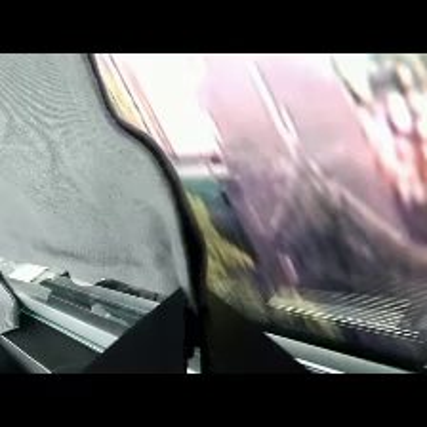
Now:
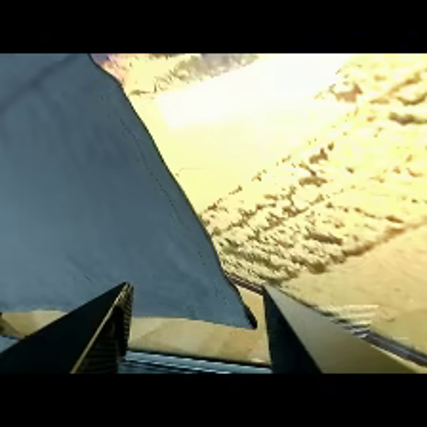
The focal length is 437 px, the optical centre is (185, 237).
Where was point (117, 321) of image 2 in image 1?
on the gripper
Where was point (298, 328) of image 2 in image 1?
on the gripper
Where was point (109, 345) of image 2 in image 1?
on the gripper
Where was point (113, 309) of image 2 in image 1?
on the gripper
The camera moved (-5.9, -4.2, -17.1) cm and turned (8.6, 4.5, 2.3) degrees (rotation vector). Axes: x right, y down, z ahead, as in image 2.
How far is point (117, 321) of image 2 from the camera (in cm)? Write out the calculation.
Match in image 1: it moves with the camera, so can't triangulate
Depth ≈ 17.1 cm
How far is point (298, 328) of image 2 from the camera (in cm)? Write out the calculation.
Match in image 1: it moves with the camera, so can't triangulate
Depth ≈ 15.4 cm
